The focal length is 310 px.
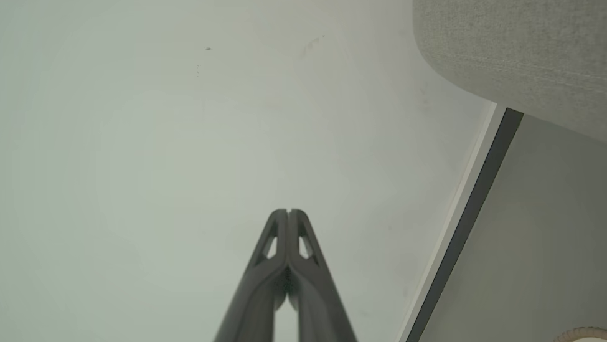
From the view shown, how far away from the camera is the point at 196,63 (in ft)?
1.698

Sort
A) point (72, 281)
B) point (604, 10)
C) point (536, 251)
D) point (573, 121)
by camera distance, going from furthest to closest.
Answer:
point (72, 281) → point (536, 251) → point (573, 121) → point (604, 10)

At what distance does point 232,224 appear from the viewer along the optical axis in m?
0.648

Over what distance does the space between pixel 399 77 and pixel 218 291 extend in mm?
627

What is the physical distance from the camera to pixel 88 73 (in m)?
0.502

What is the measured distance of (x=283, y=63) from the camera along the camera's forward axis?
53.1 cm

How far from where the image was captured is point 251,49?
0.518m

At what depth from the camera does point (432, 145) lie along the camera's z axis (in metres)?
0.618

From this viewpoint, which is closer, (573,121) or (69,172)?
(573,121)

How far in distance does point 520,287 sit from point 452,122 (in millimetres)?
347

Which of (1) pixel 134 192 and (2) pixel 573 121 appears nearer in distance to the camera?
(2) pixel 573 121

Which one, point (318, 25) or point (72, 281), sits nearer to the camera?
point (318, 25)

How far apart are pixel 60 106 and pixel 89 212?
0.720 feet

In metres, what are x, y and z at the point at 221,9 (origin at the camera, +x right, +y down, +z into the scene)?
(-0.130, -0.255, 0.491)

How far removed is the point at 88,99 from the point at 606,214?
856 mm

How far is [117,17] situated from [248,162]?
1.031 ft

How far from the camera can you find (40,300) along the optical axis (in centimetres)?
67.2

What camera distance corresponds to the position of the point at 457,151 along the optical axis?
63.0 centimetres

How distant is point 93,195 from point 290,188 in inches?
15.80

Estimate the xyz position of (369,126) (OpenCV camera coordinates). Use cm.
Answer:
(12.5, -8.4, 59.1)

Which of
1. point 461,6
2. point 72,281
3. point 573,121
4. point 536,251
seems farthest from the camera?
point 72,281

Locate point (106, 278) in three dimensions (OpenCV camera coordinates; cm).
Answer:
(-47.2, 25.5, 67.1)

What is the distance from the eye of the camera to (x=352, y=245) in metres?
0.699
